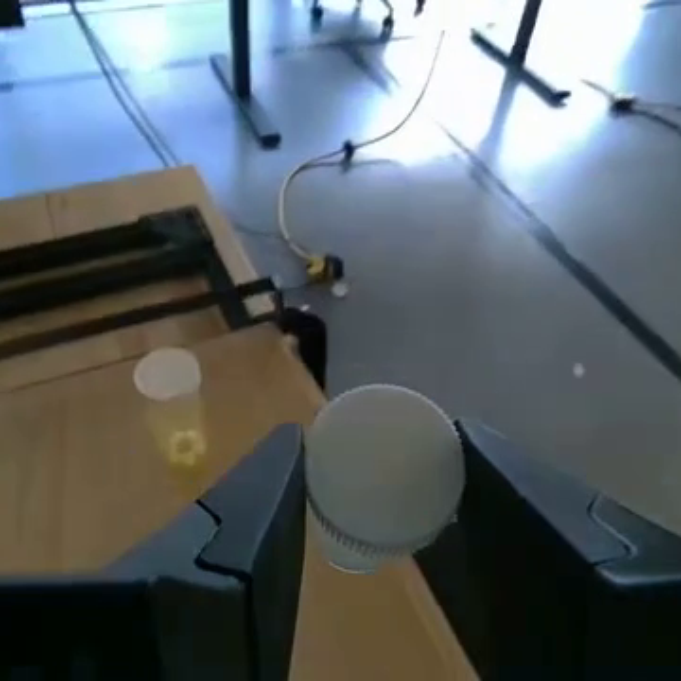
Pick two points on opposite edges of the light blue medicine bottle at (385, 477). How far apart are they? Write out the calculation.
True size ≈ 2.7 cm
Endpoints: (373, 384), (396, 556)
Apparent size = sqrt((396 - 373)^2 + (556 - 384)^2) = 174 px
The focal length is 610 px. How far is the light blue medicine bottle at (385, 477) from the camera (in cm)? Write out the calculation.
Depth = focal length * true size / apparent size = 610 * 2.7 / 174 = 9.5 cm
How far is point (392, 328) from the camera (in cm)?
173.9
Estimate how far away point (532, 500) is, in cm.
7.4
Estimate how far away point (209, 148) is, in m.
2.279
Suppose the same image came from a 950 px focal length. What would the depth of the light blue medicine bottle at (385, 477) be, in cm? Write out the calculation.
Depth = focal length * true size / apparent size = 950 * 2.7 / 174 = 14.7 cm
